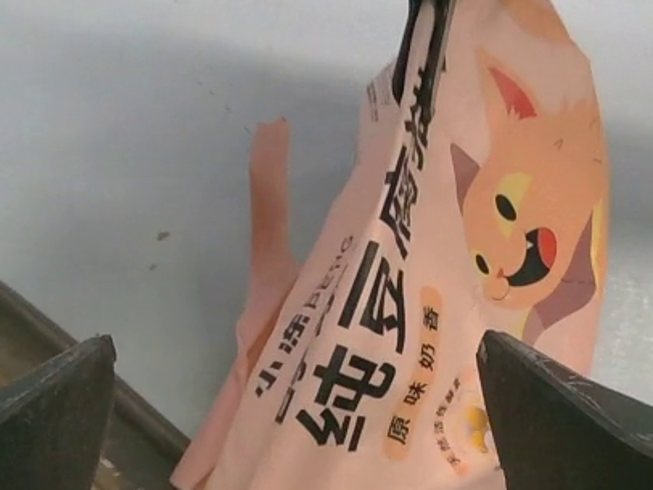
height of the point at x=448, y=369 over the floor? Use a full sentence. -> Measured up from the floor, the point at x=448, y=369 is at 13.8 cm.
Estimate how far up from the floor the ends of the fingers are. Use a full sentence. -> To bring its tips level with the floor, the hand must descend 19.8 cm.
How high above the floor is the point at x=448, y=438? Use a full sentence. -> The point at x=448, y=438 is 13.5 cm above the floor.
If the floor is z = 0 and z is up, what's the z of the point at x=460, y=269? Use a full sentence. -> Measured up from the floor, the point at x=460, y=269 is at 13.1 cm.
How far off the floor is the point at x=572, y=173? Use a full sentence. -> Relative to the floor, the height of the point at x=572, y=173 is 10.1 cm.
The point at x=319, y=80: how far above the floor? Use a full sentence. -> Measured up from the floor, the point at x=319, y=80 is at 0.0 cm.
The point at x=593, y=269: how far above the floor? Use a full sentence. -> Relative to the floor, the height of the point at x=593, y=269 is 7.8 cm.
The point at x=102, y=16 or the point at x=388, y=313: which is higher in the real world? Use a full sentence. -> The one that's higher is the point at x=388, y=313.
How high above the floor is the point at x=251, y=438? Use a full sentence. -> Measured up from the floor, the point at x=251, y=438 is at 15.4 cm.
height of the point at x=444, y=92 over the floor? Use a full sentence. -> Relative to the floor, the height of the point at x=444, y=92 is 14.4 cm.
